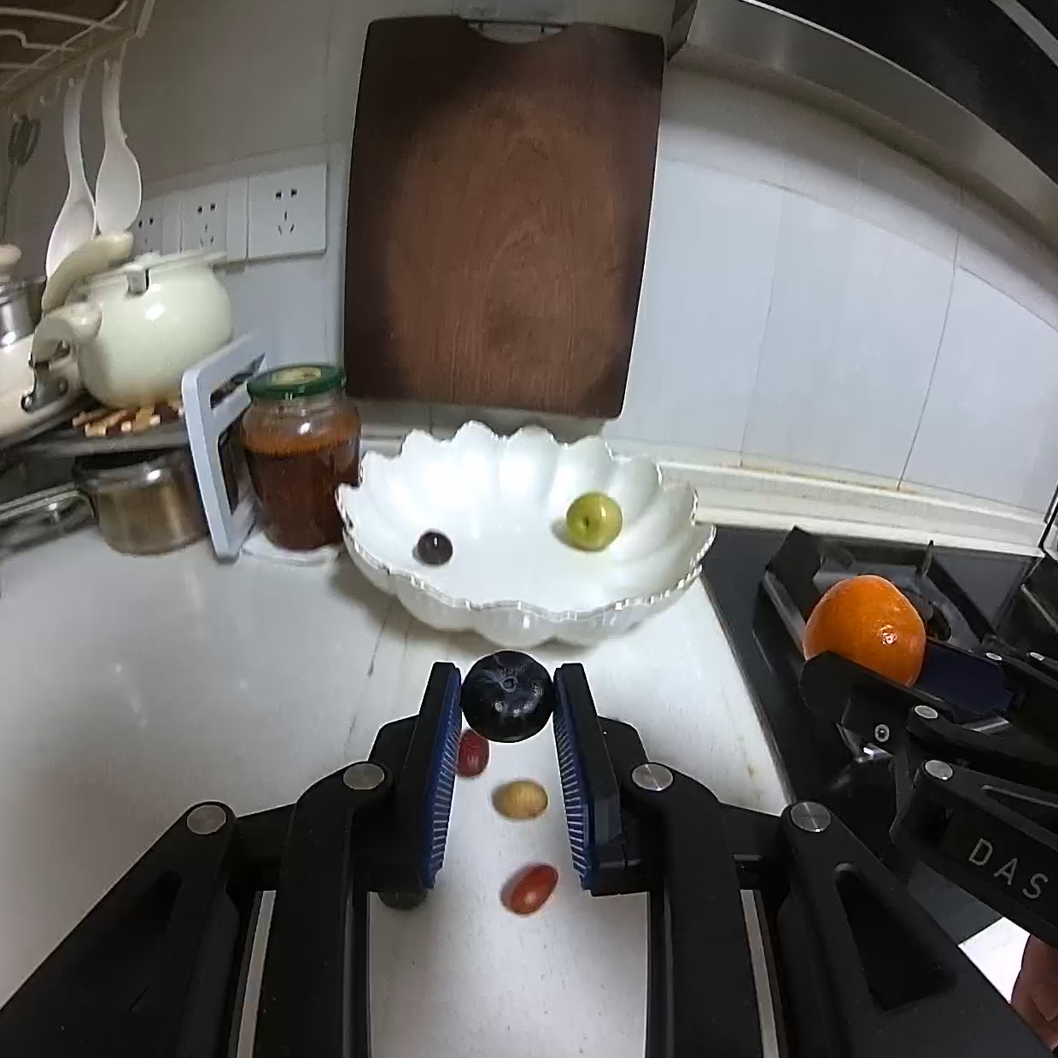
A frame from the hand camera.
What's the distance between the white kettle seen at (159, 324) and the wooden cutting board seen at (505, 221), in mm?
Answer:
~304 mm
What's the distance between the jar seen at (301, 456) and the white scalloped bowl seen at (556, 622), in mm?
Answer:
~231 mm
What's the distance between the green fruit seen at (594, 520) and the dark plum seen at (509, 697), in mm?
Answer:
~322 mm
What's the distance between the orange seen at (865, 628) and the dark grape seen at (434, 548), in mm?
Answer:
~320 mm
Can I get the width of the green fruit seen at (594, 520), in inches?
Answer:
Somewhere near 1.8 in.
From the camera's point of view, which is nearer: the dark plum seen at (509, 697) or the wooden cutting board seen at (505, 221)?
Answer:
Closer: the dark plum
